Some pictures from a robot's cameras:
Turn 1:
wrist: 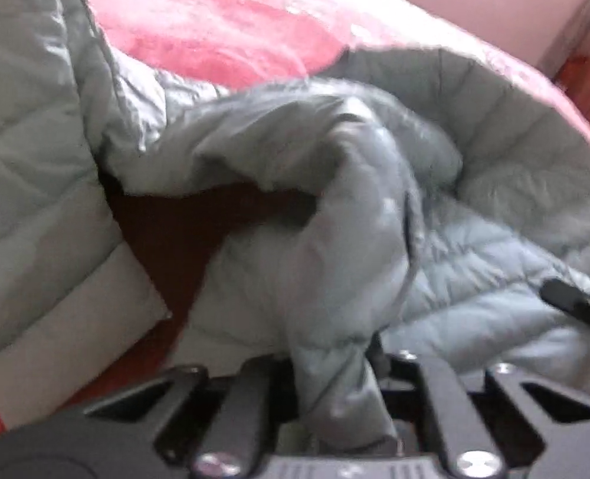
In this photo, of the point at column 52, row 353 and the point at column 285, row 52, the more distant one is the point at column 285, row 52.
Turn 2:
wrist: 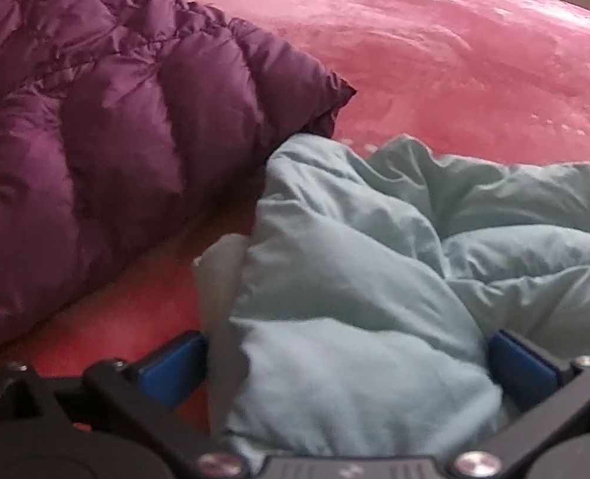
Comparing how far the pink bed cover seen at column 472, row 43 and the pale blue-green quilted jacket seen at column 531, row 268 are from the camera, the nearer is the pale blue-green quilted jacket.
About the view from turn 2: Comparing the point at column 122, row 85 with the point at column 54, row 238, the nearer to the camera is the point at column 54, row 238.
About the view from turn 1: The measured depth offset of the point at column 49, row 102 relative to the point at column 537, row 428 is 13.8 cm.
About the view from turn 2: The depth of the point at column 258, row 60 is 23.7 cm.
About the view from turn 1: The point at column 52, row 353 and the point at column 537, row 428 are 22.2 cm apart.
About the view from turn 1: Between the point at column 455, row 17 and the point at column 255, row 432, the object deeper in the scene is the point at column 455, row 17.
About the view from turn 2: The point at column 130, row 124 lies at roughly 18.3 cm from the camera.
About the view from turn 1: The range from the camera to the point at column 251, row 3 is 65.1 cm.
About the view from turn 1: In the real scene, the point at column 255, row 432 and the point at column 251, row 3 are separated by 72.0 cm, point to point.
